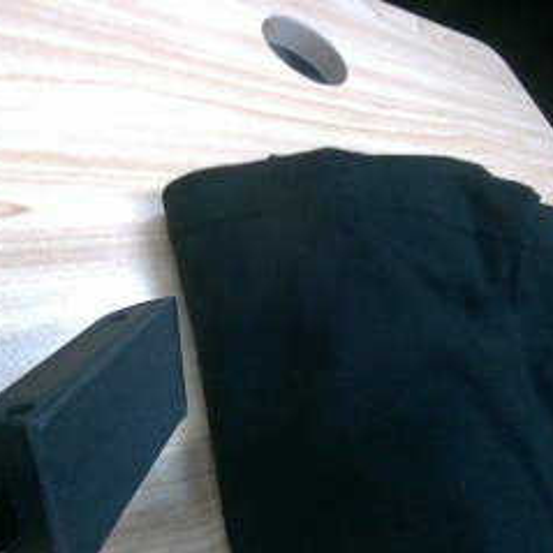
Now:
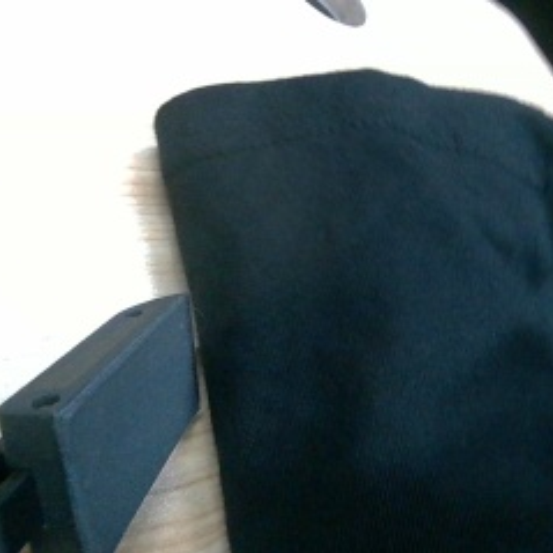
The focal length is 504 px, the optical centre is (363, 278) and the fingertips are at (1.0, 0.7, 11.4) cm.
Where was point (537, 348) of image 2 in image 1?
[460, 364]
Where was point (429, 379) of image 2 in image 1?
[365, 393]
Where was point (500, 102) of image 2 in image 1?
[437, 167]
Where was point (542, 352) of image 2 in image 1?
[465, 368]
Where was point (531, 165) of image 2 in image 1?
[464, 215]
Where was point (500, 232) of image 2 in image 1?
[436, 273]
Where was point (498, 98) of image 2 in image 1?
[436, 162]
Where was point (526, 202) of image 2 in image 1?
[460, 246]
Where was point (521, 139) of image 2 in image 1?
[455, 195]
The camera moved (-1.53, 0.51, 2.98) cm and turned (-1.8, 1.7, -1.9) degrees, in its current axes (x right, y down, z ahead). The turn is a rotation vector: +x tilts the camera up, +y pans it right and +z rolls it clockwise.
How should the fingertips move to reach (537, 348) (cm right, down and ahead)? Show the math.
In image 1: (460, 364)
Lens distortion: small
With the camera's turn undone = (460, 364) rotated by (1.8, -1.7, 1.9) degrees = (442, 350)
Shift in x = 442 - 537 = -95 px
Pixels from centre = 442 - 363 = 79 px
Depth = (focal length × move right - pixels from centre × move ahead) / shift = (504 × (-1.53) - 79 × 2.98) / (-95) = (-771.12 - 235.42) / (-95) = -1006.54 / (-95) = 10.6 cm
Right of the camera = (x - centre x) × depth / focal length = (537 - 363) × 10.6 / 504 = 3.7 cm
Down from the camera = (y - centre y) × depth / focal length = (348 - 278) × 10.6 / 504 = 1.5 cm
Offset = (right, down, depth) - fingertips = (3.7, 1.5, 10.6) - (1.0, 0.7, 11.4) = (2.7, 0.8, -0.8) cm
Between the fingers? maybe
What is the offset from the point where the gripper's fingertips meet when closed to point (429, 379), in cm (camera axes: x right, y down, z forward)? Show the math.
In image 1: (365, 393)
Lens distortion: small
With the camera's turn undone = (365, 393) rotated by (1.8, -1.7, 1.9) degrees = (347, 376)
Shift in x = 347 - 429 = -82 px
Pixels from centre = 347 - 363 = -16 px
Depth = (focal length × move right - pixels from centre × move ahead) / shift = (504 × (-1.53) - (-16) × 2.98) / (-82) = (-771.12 - (-47.68)) / (-82) = -723.44 / (-82) = 8.8 cm
Right of the camera = (x - centre x) × depth / focal length = (429 - 363) × 8.8 / 504 = 1.2 cm
Down from the camera = (y - centre y) × depth / focal length = (379 - 278) × 8.8 / 504 = 1.8 cm
Offset = (right, down, depth) - fingertips = (1.2, 1.8, 8.8) - (1.0, 0.7, 11.4) = (0.2, 1.1, -2.6) cm
Between the fingers? maybe
